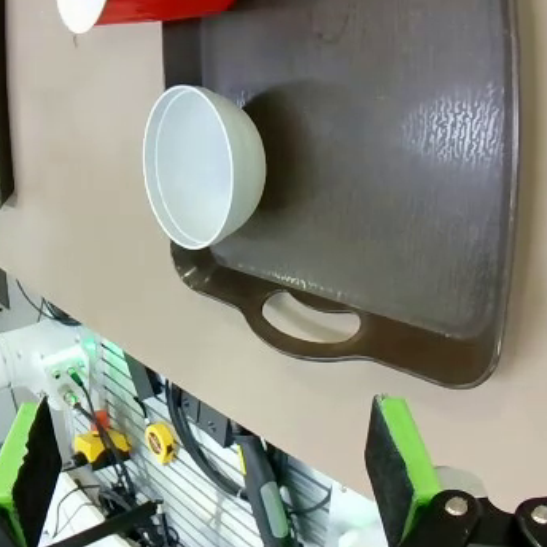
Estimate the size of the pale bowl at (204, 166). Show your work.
True size ~ 10.5 cm
Edges: (205, 89), (205, 247)
Apparent size = 247 - 89 = 158 px
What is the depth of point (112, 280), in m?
0.647
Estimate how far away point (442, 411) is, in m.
0.316
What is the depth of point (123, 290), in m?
0.626
